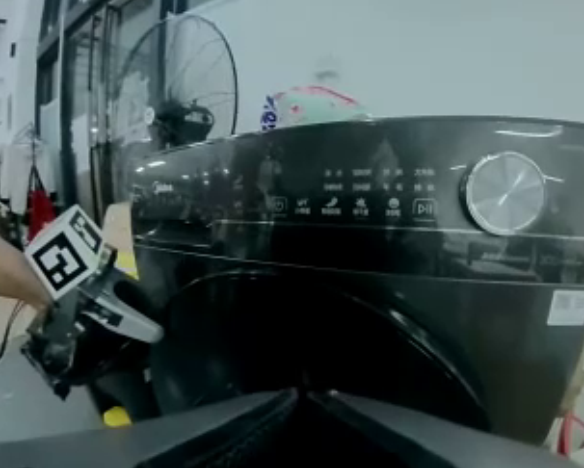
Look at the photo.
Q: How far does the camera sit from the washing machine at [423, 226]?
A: Approximately 228 mm.
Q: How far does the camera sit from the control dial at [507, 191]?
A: Approximately 191 mm.
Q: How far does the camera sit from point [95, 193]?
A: Approximately 2431 mm.
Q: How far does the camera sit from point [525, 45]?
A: Approximately 685 mm.
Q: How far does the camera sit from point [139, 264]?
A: Approximately 441 mm.
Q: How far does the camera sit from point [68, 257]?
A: Approximately 289 mm.
